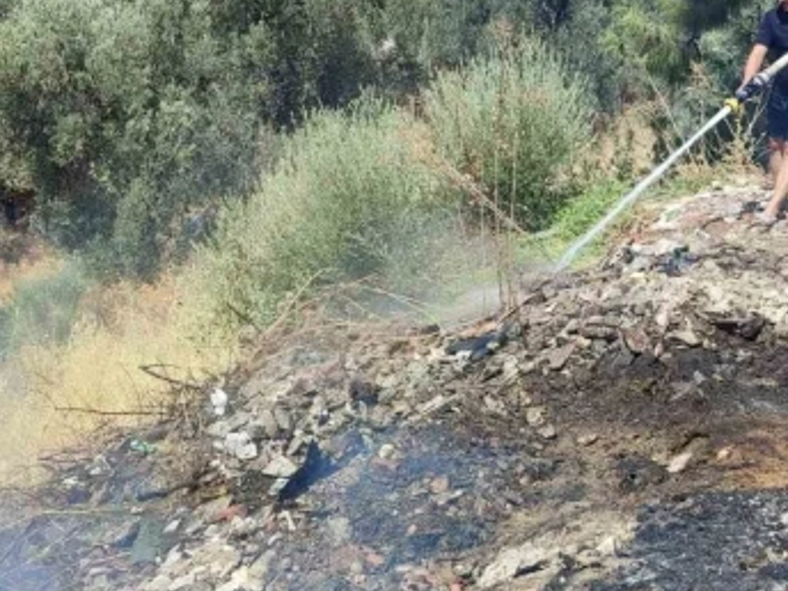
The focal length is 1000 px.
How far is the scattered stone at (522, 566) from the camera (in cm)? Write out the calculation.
Opposite edges: (475, 580), (558, 549)
Real size ≈ 32.1 cm
Apparent size = √((558 − 475)² + (580 − 549)²) = 89 px
Depth = focal length × real size ÷ apparent size = 1000 × 32.1 ÷ 89 = 360.7 cm
